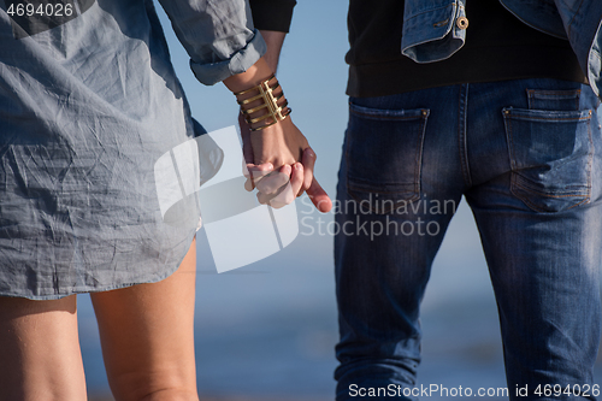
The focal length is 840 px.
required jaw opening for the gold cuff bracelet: 6 cm
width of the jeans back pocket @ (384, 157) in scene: 15 cm
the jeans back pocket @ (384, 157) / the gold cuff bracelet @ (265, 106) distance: 20 cm
